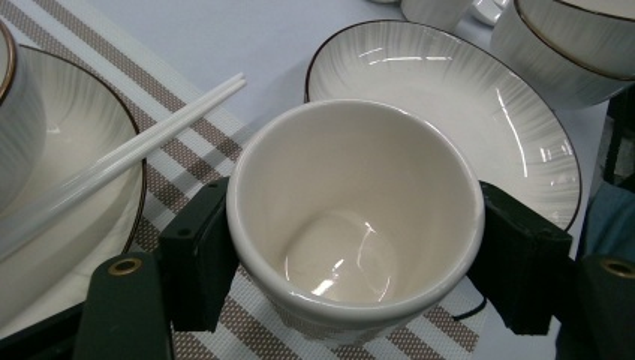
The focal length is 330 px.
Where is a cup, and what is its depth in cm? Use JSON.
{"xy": [340, 161], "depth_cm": 11.3}
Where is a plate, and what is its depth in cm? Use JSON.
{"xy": [396, 63], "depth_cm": 24.8}
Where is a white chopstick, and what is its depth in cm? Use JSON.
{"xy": [23, 225], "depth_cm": 12.0}
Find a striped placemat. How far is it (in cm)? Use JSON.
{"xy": [62, 26], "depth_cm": 22.1}
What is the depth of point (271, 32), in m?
0.27
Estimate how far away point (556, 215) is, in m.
0.19
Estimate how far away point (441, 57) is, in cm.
25.3
